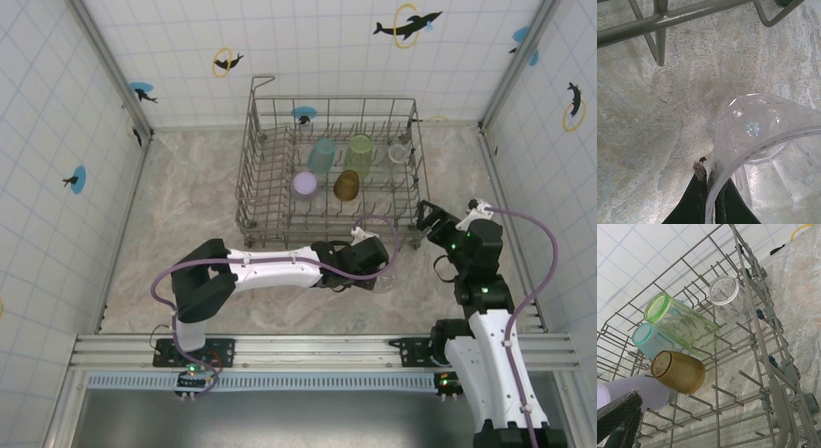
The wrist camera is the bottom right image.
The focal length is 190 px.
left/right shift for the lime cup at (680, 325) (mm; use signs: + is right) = -91
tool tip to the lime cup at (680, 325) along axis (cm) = 23.9
